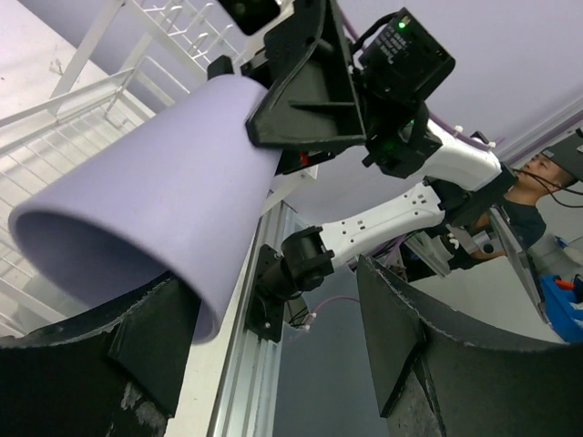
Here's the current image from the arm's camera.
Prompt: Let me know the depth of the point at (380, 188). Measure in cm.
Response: 85.6

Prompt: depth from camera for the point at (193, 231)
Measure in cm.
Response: 12.8

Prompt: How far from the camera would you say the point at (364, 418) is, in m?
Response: 0.652

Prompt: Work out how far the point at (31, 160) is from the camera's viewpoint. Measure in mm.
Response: 460

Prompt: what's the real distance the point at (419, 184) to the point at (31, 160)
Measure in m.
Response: 0.557

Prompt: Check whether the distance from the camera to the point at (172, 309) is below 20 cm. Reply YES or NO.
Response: YES

